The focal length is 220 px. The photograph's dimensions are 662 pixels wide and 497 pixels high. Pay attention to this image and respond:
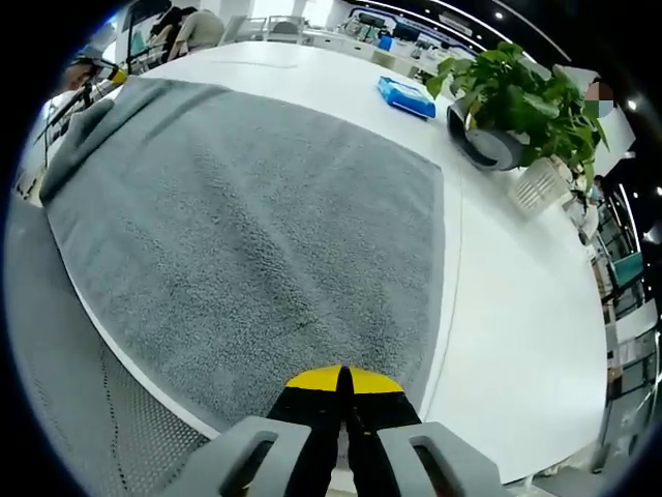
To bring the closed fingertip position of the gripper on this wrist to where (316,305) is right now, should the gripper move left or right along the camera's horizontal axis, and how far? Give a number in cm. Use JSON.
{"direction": "left", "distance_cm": 2.6}

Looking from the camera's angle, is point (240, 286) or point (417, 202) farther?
point (417, 202)

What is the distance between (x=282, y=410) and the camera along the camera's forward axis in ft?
0.21

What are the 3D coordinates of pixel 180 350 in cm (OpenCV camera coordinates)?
(-9.2, 5.0, 9.4)

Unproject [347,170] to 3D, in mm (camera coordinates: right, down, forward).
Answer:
(7, -92, 201)

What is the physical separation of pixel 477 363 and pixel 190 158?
0.32 meters

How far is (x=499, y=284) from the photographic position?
0.20 m

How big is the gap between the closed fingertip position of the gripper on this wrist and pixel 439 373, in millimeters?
65

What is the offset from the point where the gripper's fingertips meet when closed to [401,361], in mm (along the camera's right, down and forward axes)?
(29, 9, 1)

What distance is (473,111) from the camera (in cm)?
25.7

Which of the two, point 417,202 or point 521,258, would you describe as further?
point 521,258

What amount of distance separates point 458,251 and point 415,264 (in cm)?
6.5

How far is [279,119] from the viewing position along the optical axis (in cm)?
21.7

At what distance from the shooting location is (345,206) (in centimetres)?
17.6

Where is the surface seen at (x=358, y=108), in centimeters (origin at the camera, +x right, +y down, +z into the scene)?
(3.1, -26.1, 29.9)

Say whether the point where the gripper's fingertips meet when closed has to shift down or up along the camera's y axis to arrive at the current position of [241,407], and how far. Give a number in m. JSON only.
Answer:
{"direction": "down", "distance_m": 0.023}

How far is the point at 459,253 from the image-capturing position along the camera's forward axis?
194 mm

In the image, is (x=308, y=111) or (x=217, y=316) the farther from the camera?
(x=308, y=111)

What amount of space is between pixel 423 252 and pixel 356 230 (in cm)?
6.2

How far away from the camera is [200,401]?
0.277 feet

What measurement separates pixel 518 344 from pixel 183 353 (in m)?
0.29

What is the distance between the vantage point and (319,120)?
238 millimetres

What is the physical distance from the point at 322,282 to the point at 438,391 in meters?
0.12

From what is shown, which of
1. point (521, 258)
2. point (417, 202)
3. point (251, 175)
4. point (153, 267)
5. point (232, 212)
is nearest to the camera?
point (153, 267)

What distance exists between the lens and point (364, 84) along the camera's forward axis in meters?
0.41

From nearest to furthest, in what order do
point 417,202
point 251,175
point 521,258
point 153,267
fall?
point 153,267, point 251,175, point 417,202, point 521,258

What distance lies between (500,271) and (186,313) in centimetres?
29.6
